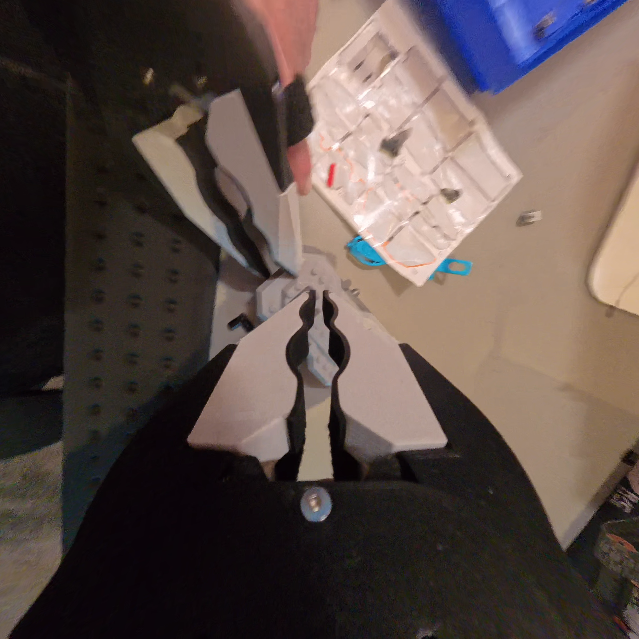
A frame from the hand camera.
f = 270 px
Relative to the surface at (211, 458), the surface at (471, 145) is further back by 157 mm.
The distance from the camera to the surface at (624, 229) is 247 mm.
The nearer to the camera, of the surface at (505, 261) and the surface at (579, 486), is the surface at (505, 261).
The straight-line distance between the surface at (471, 145) and the surface at (624, 229) is 171 mm.
As far as I can tell, the surface at (346, 434) is 72 mm from the camera.
